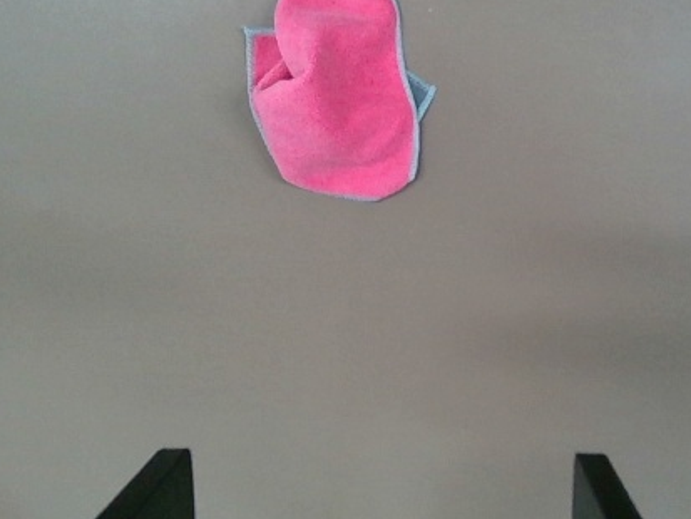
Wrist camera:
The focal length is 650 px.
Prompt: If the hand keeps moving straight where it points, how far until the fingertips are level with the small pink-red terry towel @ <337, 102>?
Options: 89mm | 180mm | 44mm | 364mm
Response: 364mm

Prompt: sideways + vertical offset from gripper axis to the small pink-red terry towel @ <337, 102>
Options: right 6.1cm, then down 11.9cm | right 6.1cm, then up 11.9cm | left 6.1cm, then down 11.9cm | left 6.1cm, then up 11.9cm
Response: left 6.1cm, then up 11.9cm

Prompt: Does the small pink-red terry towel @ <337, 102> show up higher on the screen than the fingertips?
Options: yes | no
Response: yes

